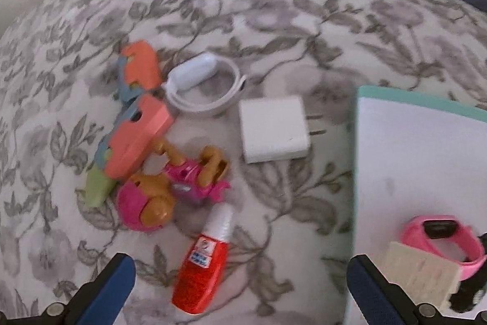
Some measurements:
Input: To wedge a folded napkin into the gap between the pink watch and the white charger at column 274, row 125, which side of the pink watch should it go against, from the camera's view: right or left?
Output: left
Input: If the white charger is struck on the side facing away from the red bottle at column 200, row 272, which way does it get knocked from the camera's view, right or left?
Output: left
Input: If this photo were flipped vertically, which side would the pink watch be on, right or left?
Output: right
